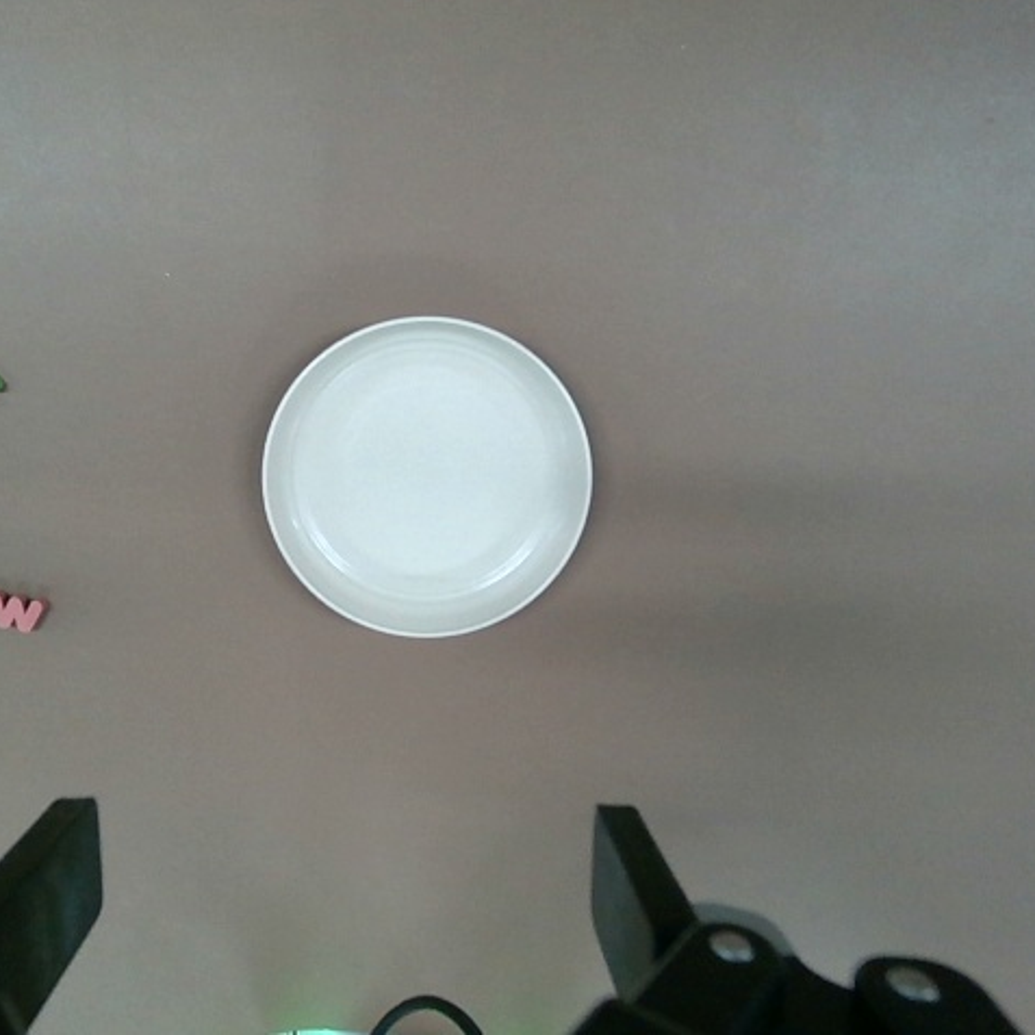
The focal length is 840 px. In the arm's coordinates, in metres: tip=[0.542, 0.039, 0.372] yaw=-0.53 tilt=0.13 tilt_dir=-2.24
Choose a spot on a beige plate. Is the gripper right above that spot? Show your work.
Beige plate: at (430, 476)
Spot straight below the gripper: (396, 469)
Offset right in the picture: about 0.021 m
Offset up in the picture: about -0.005 m
Picture right, in the arm's axes = (cos(yaw), sin(yaw)) = (cos(-0.53), sin(-0.53)) = (0.863, -0.506)
Picture up, in the arm's axes = (-sin(yaw), cos(yaw)) = (0.506, 0.863)
Move = offset right * picture right + offset up * picture up = 0.021 * (0.863, -0.506) + (-0.005) * (0.506, 0.863) = (0.016, -0.015) m
Goal = tip + move = (0.542, 0.039) + (0.016, -0.015) = (0.558, 0.024) m
Length of the move = sqrt(0.016^2 + (-0.015)^2) = 0.022 m
Lined up (within 0.02 m)? 0.022 >= 0.02, so no
